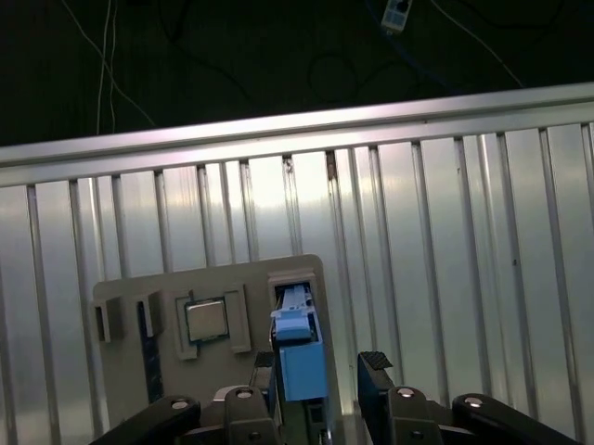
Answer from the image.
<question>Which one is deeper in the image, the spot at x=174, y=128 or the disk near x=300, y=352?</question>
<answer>spot at x=174, y=128</answer>
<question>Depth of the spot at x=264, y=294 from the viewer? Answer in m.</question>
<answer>0.327</answer>
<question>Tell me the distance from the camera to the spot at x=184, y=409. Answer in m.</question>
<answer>0.102</answer>
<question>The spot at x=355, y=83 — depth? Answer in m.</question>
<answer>1.165</answer>
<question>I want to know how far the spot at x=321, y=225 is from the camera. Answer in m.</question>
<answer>0.340</answer>
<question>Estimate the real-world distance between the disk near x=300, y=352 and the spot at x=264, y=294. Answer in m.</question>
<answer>0.152</answer>
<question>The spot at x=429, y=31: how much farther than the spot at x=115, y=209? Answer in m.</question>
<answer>0.828</answer>
